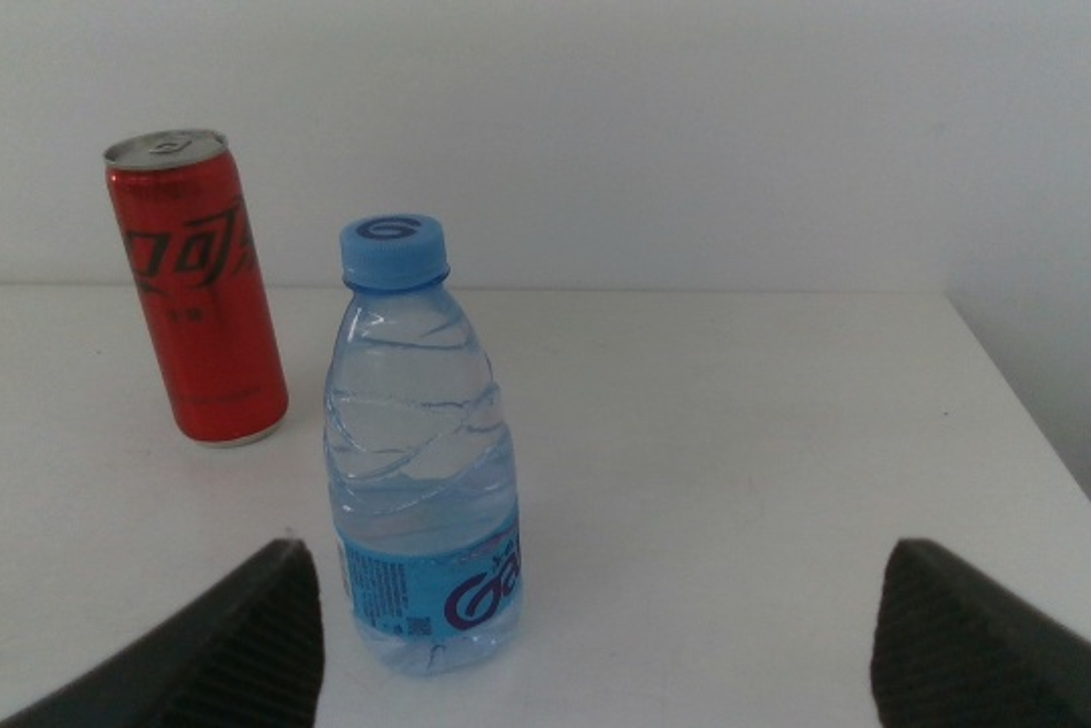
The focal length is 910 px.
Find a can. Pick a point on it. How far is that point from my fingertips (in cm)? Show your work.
Where the fingertips would meet: at (594, 615), depth ≈ 11.9 cm
Can: at (201, 288), depth ≈ 43.1 cm
Forward = object depth − fingertip depth = 43.1 − 11.9 = 31.2 cm
Right of the fingertips ≈ -16.6 cm
Down from the fingertips ≈ -7.0 cm
Straight-line distance = √(forward² + right² + down²) = √(31.2² + (-16.6)² + (-7.0)²) = 36.0 cm
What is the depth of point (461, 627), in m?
0.318
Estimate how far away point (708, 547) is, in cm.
39.8
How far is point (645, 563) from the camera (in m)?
0.389
